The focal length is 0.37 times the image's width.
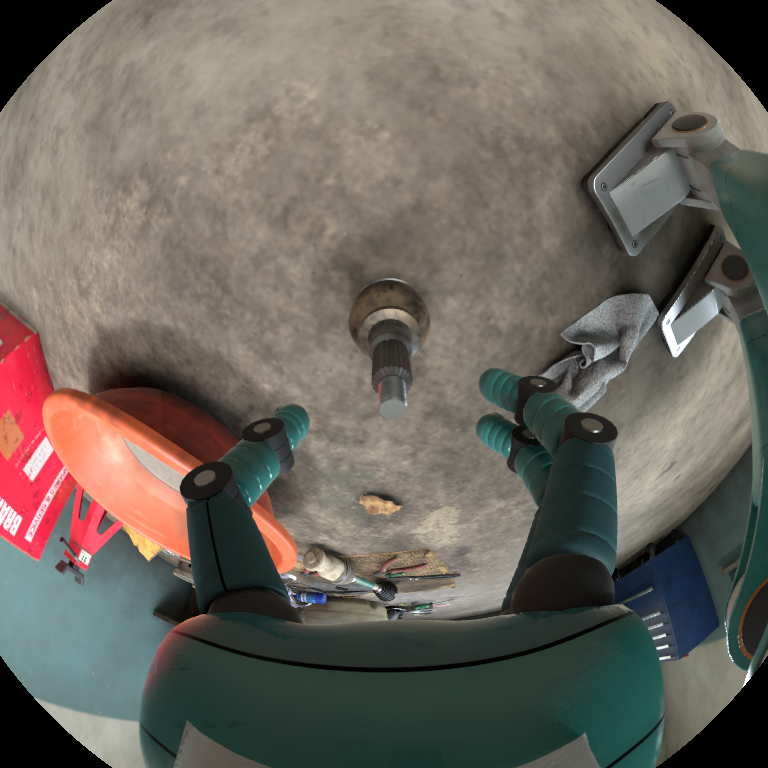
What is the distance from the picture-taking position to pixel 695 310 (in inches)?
7.69

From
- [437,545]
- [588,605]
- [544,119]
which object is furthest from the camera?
[437,545]

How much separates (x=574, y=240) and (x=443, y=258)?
139mm

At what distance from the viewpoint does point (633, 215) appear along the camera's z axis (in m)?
0.160

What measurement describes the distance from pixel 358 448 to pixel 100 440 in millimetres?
470

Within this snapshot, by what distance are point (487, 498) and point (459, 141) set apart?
52.4 centimetres

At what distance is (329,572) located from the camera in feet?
1.865

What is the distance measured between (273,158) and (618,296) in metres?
0.371

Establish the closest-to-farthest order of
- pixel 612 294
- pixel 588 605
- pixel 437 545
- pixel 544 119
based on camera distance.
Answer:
pixel 588 605, pixel 544 119, pixel 612 294, pixel 437 545

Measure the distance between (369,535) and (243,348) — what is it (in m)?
0.474

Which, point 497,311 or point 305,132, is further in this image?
point 497,311

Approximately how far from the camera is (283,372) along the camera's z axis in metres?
0.303

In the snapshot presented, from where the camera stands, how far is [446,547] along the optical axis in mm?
613

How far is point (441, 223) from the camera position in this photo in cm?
21.1

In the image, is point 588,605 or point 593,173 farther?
point 593,173

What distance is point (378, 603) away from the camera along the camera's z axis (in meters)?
1.074

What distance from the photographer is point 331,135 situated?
0.164 m

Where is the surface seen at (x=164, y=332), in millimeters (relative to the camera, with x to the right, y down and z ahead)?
(-264, -62, 266)

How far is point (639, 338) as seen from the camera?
0.255 metres

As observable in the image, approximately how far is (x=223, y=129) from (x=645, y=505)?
134.2cm

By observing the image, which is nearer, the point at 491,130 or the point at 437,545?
the point at 491,130

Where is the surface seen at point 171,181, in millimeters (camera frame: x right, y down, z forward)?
(-205, -195, 168)

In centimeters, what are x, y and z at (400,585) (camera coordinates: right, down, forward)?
(6.0, 73.0, 84.7)
